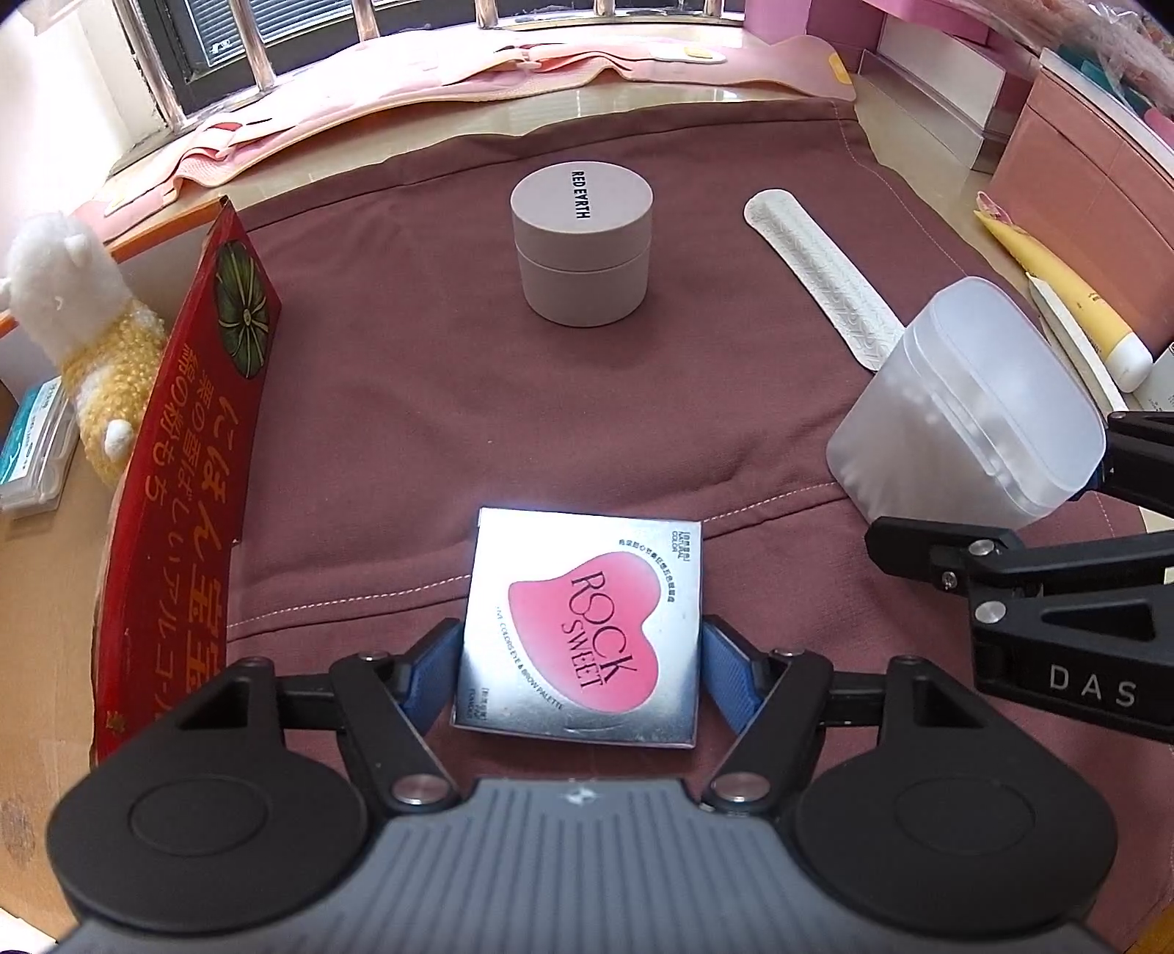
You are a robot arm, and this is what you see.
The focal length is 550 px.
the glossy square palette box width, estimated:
2.5 in
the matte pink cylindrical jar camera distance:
7.3 in
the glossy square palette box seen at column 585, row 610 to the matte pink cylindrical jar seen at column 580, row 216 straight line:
5.5 in
